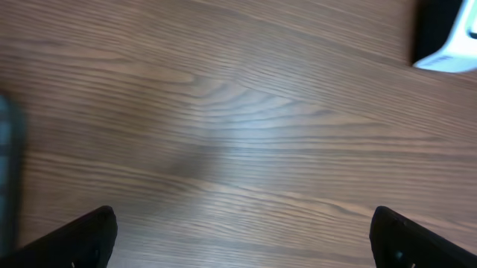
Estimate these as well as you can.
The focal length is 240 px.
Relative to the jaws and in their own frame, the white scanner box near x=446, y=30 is 10.0 inches right, 2.3 inches up and 9.9 inches forward.
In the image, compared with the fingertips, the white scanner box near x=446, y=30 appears higher.
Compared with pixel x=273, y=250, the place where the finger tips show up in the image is higher.
